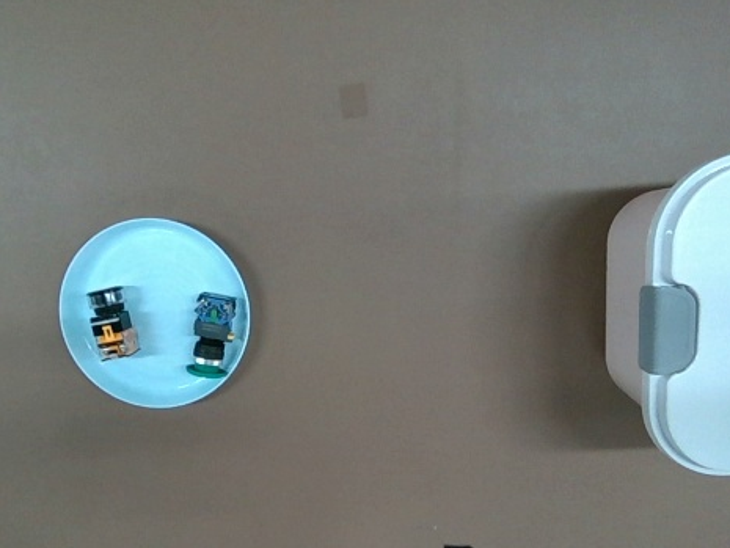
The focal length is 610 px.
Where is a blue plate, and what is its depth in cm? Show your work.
Location: (159, 259)
Opposite edges: (154, 219), (154, 407)
Span in the image = 407 - 219 = 188 px
Real span ≈ 18.4 cm
Distance from the camera = focal length · real span / span in the image = 610 · 18.4 / 188 = 59.7 cm
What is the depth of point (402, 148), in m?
0.56
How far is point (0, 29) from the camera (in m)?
0.55
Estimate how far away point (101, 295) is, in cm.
56.9
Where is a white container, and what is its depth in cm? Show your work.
Location: (705, 252)
Opposite edges: (704, 167), (704, 471)
Span in the image = 471 - 167 = 304 px
Real span ≈ 22.4 cm
Distance from the camera = focal length · real span / span in the image = 610 · 22.4 / 304 = 44.9 cm
